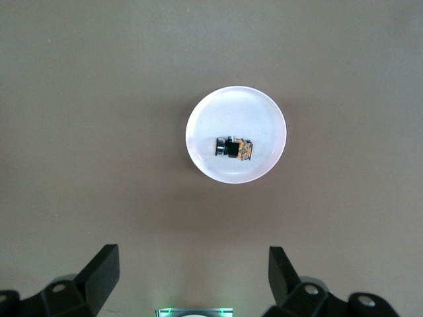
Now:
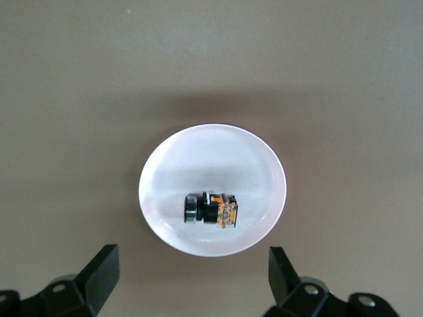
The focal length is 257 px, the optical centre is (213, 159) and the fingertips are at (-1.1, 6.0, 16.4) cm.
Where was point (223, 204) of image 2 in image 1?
[243, 142]
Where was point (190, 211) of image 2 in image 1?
[220, 147]
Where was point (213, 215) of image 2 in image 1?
[235, 150]
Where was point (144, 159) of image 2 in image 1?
[189, 111]
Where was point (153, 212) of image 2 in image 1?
[193, 149]
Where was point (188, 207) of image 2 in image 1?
[219, 144]
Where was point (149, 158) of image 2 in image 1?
[194, 109]
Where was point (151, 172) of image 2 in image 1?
[194, 120]
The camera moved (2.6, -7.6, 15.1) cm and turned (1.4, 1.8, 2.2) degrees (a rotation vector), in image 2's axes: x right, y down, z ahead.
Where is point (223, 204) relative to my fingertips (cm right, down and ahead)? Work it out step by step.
In image 1: (243, 142)
Lens distortion: small
With the camera's turn undone = (243, 142) rotated by (-1.4, -1.8, -2.2) degrees = (234, 147)
Disparity in y = 147 - 204 = -57 px
Pixels from centre = 147 - 159 = -12 px
Depth = (focal length * move down - pixels from centre * move ahead) / disparity = (257 * (-7.6) - (-12) * 15.1) / (-57) = (-1953.2 - (-181.2)) / (-57) = -1772 / (-57) = 31.1 cm
Right of the camera = (x - centre x) * depth / focal length = (223 - 213) * 31.1 / 257 = 1.2 cm
Down from the camera = (y - centre y) * depth / focal length = (204 - 159) * 31.1 / 257 = 5.4 cm
From the fingertips = (right, down, depth) - fingertips = (1.2, 5.4, 31.1) - (-1.1, 6.0, 16.4) = (2.3, -0.6, 14.7) cm
Between the fingers? no
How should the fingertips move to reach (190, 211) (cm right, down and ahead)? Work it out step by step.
In image 1: (220, 147)
Lens distortion: small
With the camera's turn undone = (220, 147) rotated by (-1.4, -1.8, -2.2) degrees = (212, 153)
Disparity in y = 153 - 211 = -58 px
Pixels from centre = 153 - 159 = -6 px
Depth = (focal length * move down - pixels from centre * move ahead) / disparity = (257 * (-7.6) - (-6) * 15.1) / (-58) = (-1953.2 - (-90.6)) / (-58) = -1862.6 / (-58) = 32.1 cm
Right of the camera = (x - centre x) * depth / focal length = (190 - 213) * 32.1 / 257 = -2.9 cm
Down from the camera = (y - centre y) * depth / focal length = (211 - 159) * 32.1 / 257 = 6.5 cm
From the fingertips = (right, down, depth) - fingertips = (-2.9, 6.5, 32.1) - (-1.1, 6.0, 16.4) = (-1.8, 0.5, 15.7) cm
Between the fingers? no
